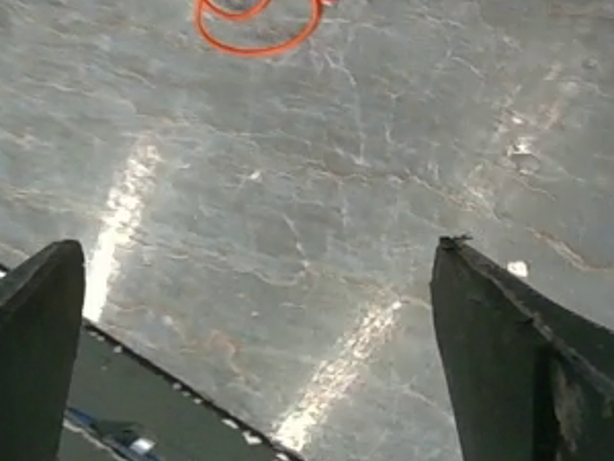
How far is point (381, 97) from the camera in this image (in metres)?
0.263

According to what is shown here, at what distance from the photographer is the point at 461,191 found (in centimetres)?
27.2

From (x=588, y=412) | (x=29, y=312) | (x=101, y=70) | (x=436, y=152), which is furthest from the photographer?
(x=101, y=70)

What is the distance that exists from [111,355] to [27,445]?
0.273 meters

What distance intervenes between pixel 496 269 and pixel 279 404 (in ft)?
0.804

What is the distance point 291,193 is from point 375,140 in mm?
41

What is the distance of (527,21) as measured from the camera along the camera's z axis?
234mm

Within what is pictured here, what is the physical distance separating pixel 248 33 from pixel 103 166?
9.1 centimetres

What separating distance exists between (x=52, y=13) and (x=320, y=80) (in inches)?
4.11

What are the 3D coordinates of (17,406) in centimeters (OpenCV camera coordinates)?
(-3.8, 2.3, 10.6)

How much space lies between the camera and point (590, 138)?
248 mm

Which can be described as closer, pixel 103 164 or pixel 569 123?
pixel 569 123

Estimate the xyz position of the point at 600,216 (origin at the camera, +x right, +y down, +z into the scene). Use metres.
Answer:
(0.094, -0.005, 0.261)

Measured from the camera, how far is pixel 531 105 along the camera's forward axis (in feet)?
0.814

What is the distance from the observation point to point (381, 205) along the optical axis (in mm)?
286

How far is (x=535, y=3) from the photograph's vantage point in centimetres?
23.1

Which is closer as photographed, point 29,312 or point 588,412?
point 588,412

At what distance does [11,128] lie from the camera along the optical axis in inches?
12.71

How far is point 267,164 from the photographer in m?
0.292

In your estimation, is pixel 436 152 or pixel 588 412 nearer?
pixel 588 412

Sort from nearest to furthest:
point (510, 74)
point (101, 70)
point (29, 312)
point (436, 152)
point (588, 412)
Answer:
point (588, 412), point (29, 312), point (510, 74), point (436, 152), point (101, 70)

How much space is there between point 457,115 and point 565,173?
3.8cm

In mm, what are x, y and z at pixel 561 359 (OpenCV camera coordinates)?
(29, 14, 93)
